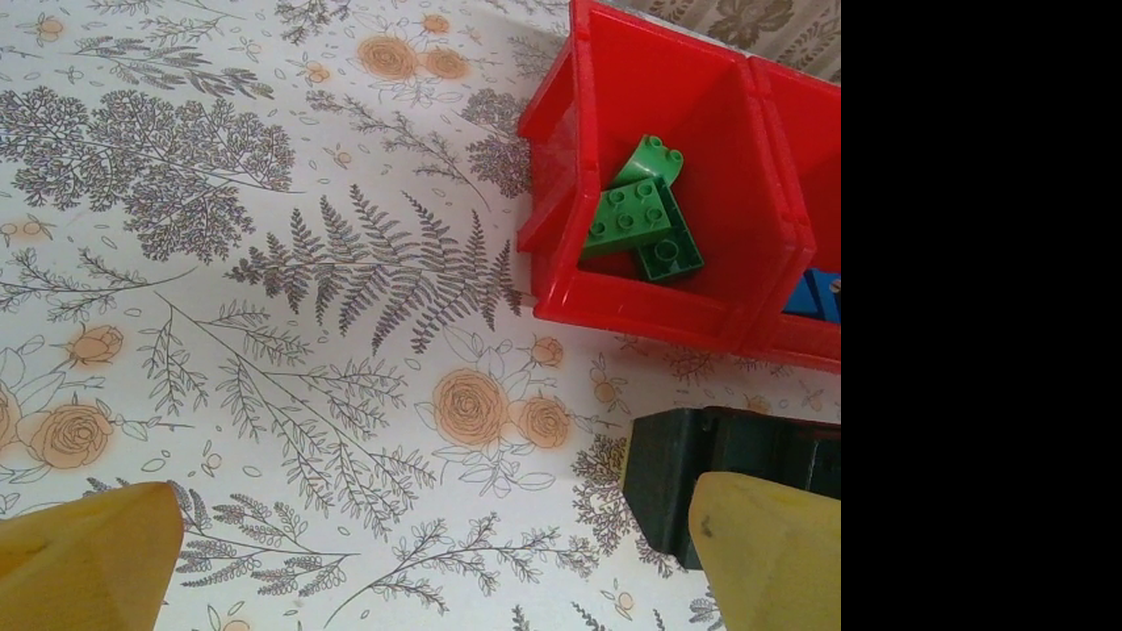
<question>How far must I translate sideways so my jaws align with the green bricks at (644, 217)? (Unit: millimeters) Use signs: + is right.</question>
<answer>121</answer>
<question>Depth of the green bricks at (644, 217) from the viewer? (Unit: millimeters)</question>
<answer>288</answer>
